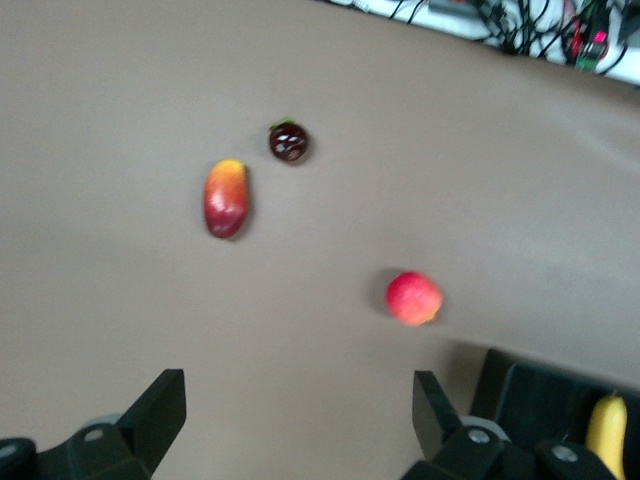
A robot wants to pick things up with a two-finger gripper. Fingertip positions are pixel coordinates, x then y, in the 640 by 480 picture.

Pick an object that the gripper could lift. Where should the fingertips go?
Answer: [[390, 319], [432, 275]]

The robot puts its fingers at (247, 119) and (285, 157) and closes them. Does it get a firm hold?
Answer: No

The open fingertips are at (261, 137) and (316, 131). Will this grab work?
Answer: Yes

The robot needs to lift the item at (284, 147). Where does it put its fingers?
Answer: [[268, 158], [312, 131]]

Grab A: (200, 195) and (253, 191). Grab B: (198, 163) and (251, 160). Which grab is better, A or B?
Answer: A

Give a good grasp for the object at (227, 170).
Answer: [[201, 202], [254, 197]]

